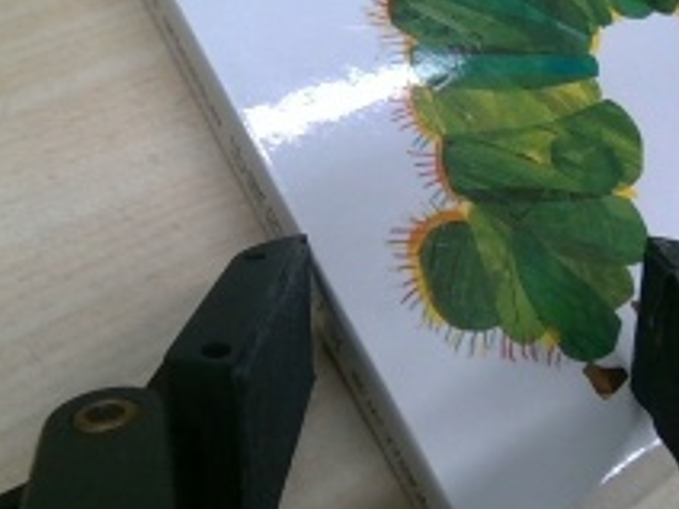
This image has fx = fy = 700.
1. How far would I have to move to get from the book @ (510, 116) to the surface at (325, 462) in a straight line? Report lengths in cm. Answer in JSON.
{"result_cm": 6.2}
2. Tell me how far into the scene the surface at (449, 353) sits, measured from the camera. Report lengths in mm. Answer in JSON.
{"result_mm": 92}
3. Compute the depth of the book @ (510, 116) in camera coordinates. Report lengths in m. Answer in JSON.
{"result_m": 0.109}
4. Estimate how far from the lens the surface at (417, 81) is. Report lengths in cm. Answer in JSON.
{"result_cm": 10.6}
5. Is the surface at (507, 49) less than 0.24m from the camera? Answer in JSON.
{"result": true}
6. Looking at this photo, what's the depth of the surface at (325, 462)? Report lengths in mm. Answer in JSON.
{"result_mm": 109}
